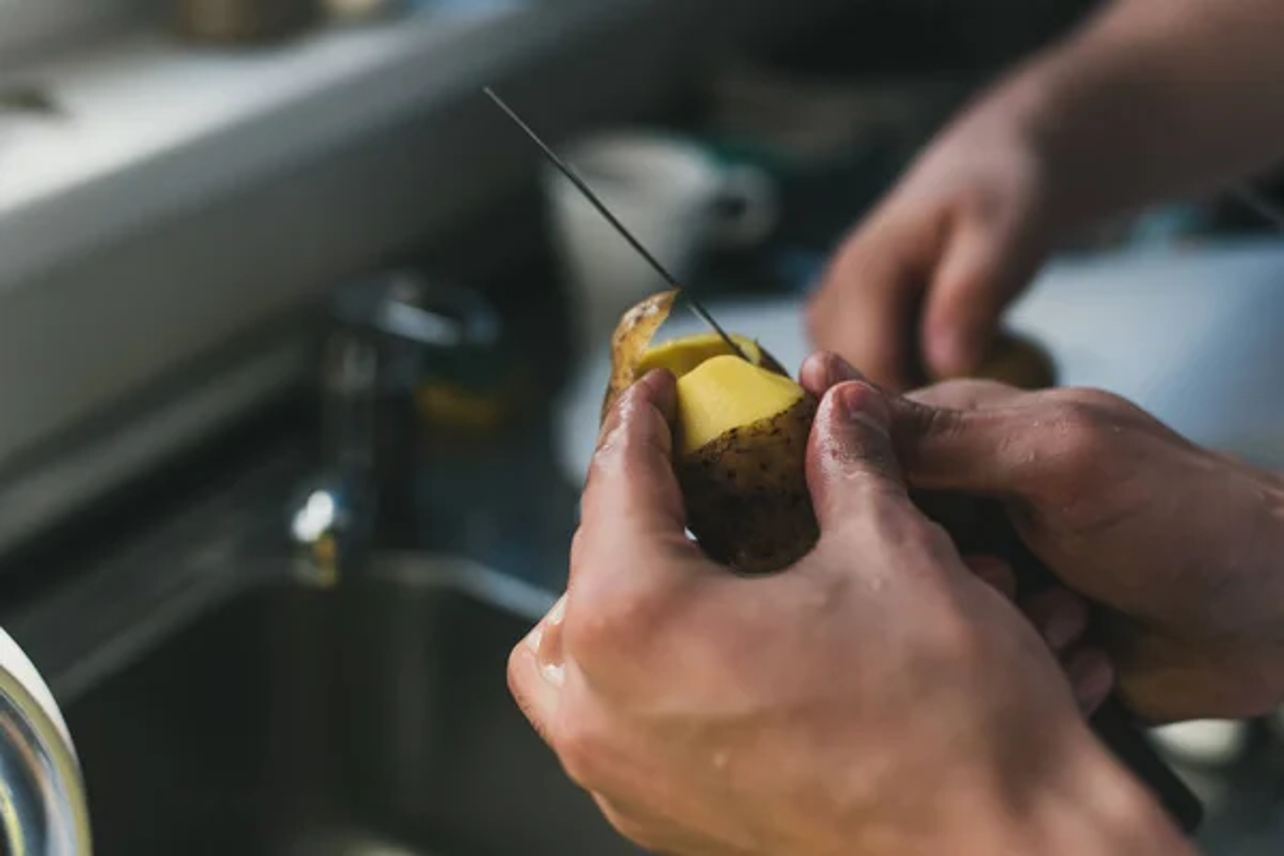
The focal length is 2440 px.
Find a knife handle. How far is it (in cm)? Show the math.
Position in the image: (1030, 581)
Endpoints: (953, 495), (1193, 829)
Size in the image = √((1193 - 953)² + (829 - 495)²) = 411 px
Actual size ≈ 10.5 cm
Depth = focal length · actual size / size in the image = 2440 · 10.5 / 411 = 62.3 cm
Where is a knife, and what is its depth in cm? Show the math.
Position in the image: (998, 538)
Endpoints: (491, 88), (1197, 820)
Size in the image = √((1197 - 491)² + (820 - 88)²) = 1017 px
Actual size ≈ 26.2 cm
Depth = focal length · actual size / size in the image = 2440 · 26.2 / 1017 = 62.9 cm
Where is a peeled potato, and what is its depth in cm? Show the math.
Position in the image: (728, 439)
Endpoints: (653, 296), (792, 561)
Size in the image = √((792 - 653)² + (561 - 296)²) = 299 px
Actual size ≈ 7.1 cm
Depth = focal length · actual size / size in the image = 2440 · 7.1 / 299 = 57.9 cm
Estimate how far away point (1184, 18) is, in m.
0.87
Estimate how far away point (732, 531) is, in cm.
57.7
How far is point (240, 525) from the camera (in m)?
0.82
